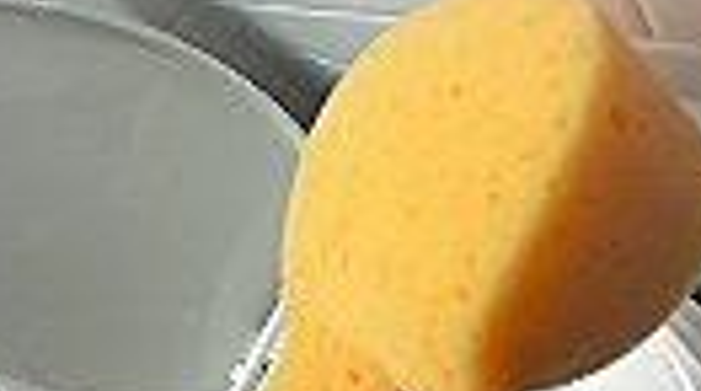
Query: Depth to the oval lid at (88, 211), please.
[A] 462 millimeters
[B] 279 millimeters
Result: A
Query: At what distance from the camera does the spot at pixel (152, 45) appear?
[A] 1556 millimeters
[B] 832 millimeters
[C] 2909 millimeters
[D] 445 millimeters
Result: D
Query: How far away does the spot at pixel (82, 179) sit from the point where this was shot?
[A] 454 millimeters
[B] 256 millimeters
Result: A
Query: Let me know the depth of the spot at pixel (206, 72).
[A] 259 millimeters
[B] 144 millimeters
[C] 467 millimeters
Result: C
